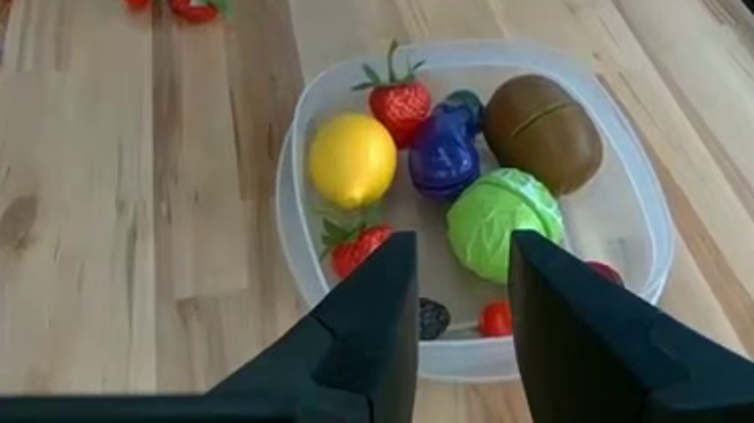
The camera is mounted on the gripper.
Reading the image from its right edge, does the yellow lemon come later than the green ball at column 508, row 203?
yes
If you traced a finger across the picture starting from its left side, would it hit the green ball after the yellow lemon?
yes
